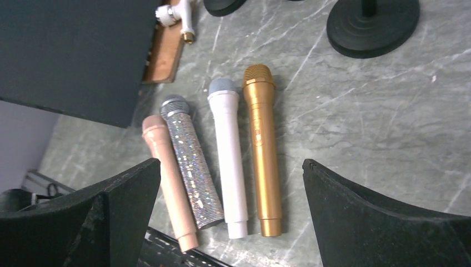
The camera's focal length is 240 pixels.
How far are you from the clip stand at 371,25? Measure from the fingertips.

282mm

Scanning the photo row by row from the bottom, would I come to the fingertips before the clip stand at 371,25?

yes

